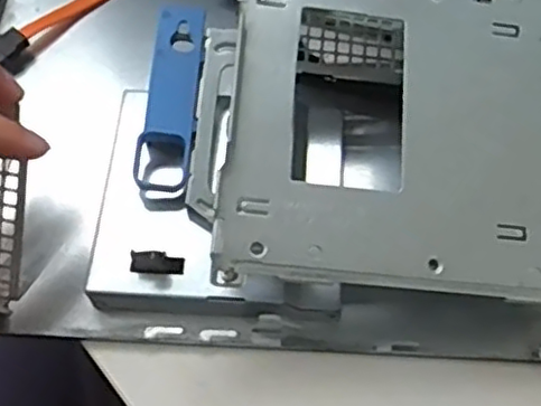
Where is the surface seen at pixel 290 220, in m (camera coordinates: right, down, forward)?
(0.007, 0.006, 0.252)

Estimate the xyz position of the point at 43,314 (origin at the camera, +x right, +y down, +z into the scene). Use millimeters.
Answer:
(-90, 44, 290)

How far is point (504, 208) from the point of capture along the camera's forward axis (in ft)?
0.858

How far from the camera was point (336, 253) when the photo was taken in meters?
0.251

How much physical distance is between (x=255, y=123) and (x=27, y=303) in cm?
11.8

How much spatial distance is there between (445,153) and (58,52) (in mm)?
192

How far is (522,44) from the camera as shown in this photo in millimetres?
280

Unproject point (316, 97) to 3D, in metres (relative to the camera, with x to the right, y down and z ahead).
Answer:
(0.021, -0.047, 0.320)

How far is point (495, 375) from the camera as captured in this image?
10.95 inches

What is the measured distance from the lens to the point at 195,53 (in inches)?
11.79

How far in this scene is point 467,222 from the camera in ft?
0.850

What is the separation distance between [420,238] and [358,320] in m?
0.049

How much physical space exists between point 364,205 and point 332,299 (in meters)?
0.044

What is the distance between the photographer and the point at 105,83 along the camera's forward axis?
0.344m

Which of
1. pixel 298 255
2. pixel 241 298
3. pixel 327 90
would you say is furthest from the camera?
pixel 327 90

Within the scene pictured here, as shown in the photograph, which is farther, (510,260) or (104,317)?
(104,317)

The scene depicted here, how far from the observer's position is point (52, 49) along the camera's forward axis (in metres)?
0.343

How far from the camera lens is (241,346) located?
280 millimetres

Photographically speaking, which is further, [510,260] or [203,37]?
[203,37]

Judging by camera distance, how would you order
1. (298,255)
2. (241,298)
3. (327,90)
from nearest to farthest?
(298,255), (241,298), (327,90)

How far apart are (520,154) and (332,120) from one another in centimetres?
8.5

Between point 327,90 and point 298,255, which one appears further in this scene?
point 327,90

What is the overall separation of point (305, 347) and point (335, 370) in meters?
0.014
